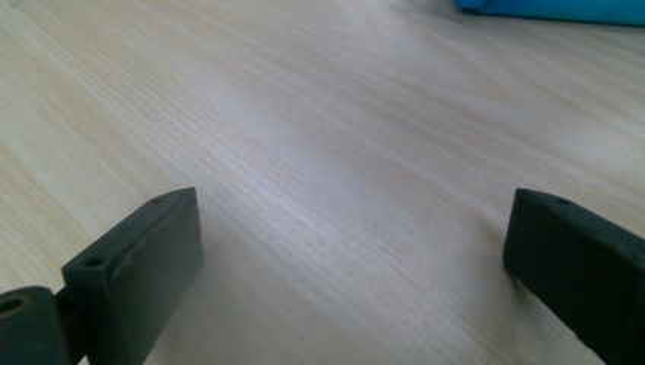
The spot at (x=638, y=152) or the spot at (x=572, y=338): which one is nearer the camera?
the spot at (x=572, y=338)

What distance is the spot at (x=368, y=172) from the camera at?
11.2 centimeters

Which has the larger depth value, the spot at (x=350, y=67) or the spot at (x=448, y=260)?
the spot at (x=350, y=67)

Guess how far the spot at (x=323, y=203) is from the lens.
10.7 centimeters

Depth of the spot at (x=26, y=250) from the viewer?
10.1 centimeters

Tell me how far it is between the spot at (x=368, y=172) and the spot at (x=638, y=152).
9.4 centimeters

need distance the spot at (x=323, y=203) to the spot at (x=26, y=250)
9.3 centimeters

how far is it the spot at (x=572, y=338) to the spot at (x=350, y=67)
11.4 centimeters

